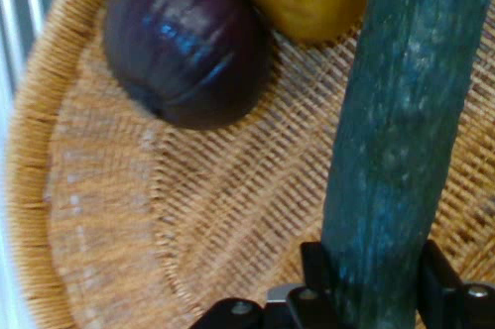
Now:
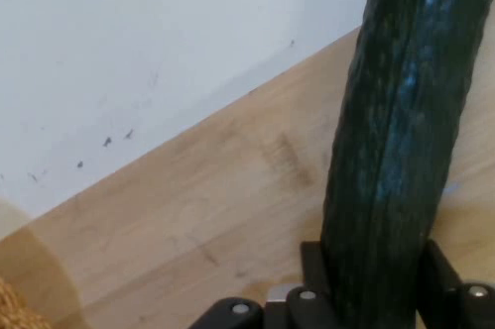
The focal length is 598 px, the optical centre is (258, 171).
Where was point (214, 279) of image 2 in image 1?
out of view
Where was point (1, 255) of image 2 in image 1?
out of view
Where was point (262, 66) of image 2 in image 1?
out of view
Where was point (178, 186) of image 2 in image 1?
out of view
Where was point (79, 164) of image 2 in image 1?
out of view
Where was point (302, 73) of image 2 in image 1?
out of view
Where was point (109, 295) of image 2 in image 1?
out of view
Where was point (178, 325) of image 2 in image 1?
out of view
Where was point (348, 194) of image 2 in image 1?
moved
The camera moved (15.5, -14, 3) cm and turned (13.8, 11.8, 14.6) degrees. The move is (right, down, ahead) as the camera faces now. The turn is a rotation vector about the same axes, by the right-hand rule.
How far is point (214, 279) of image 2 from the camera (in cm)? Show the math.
In image 1: out of view, so can't triangulate
Depth ≈ 24.0 cm
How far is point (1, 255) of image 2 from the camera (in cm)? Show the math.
In image 1: out of view, so can't triangulate
Depth ≈ 26.7 cm
